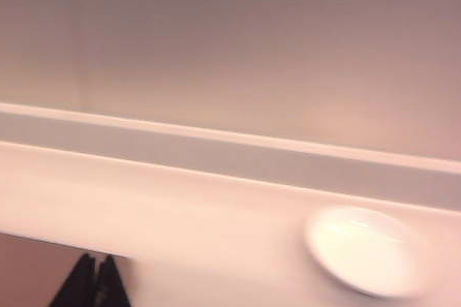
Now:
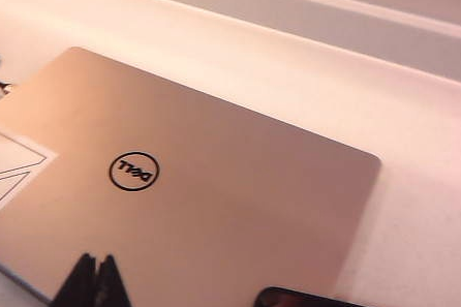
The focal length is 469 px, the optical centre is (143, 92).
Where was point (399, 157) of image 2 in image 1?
[152, 250]
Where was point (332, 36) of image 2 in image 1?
[101, 148]
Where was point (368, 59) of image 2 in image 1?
[133, 163]
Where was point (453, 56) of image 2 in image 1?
[191, 151]
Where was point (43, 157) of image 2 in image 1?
out of view
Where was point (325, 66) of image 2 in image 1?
[97, 176]
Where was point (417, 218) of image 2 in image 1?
[163, 305]
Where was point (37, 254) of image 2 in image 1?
out of view
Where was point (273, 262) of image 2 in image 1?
out of view
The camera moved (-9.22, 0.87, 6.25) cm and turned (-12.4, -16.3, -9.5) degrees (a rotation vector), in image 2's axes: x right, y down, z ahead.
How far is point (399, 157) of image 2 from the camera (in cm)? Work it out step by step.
Match in image 1: (152, 250)
Lens distortion: small
Without the rotation = (152, 250) rotated by (12.4, 16.3, 9.5) degrees = (268, 157)
Disparity in x = 268 - 399 = -131 px
Pixels from centre = 268 - 143 = 125 px
Depth = (focal length · move right - pixels from centre · move ahead) / disparity = (469 · (-9.22) - 125 · 6.25) / (-131) = (-4324.18 - 781.25) / (-131) = -5105.43 / (-131) = 39.0 cm
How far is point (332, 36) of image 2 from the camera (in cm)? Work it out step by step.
Match in image 1: (101, 148)
Lens distortion: small
Without the rotation = (101, 148) rotated by (12.4, 16.3, 9.5) degrees = (235, 49)
Disparity in x = 235 - 332 = -97 px
Pixels from centre = 235 - 143 = 92 px
Depth = (focal length · move right - pixels from centre · move ahead) / disparity = (469 · (-9.22) - 92 · 6.25) / (-97) = (-4324.18 - 575) / (-97) = -4899.18 / (-97) = 50.5 cm
